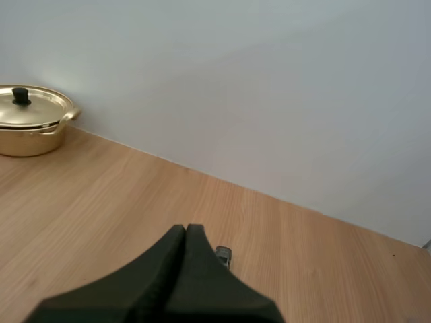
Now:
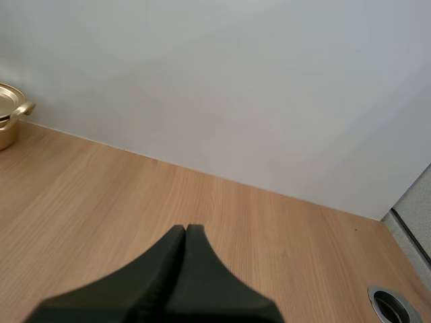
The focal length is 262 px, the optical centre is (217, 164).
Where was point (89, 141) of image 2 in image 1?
[126, 147]
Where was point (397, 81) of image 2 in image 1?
out of view
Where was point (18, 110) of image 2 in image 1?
[66, 116]
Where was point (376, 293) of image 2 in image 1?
out of view
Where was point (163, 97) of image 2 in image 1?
[199, 108]
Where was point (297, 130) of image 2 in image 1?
[334, 147]
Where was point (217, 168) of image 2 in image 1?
[248, 180]
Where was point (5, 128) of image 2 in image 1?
[54, 132]
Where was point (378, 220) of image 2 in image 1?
[420, 246]
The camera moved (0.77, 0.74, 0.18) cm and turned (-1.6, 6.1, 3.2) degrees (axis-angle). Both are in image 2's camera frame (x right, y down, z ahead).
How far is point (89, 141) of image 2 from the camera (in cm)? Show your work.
Same point in image 1: (126, 147)
Lens distortion: small
Corrected for the turn = (126, 147) rotated by (1.6, -6.1, -3.2) degrees = (92, 145)
Shift in y = 145 - 141 = 4 px, too small to triangulate
Estimated depth ≈ 54.7 cm
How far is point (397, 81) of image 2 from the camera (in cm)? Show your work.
Same point in image 1: out of view, so can't triangulate
Estimated depth ≈ 43.8 cm
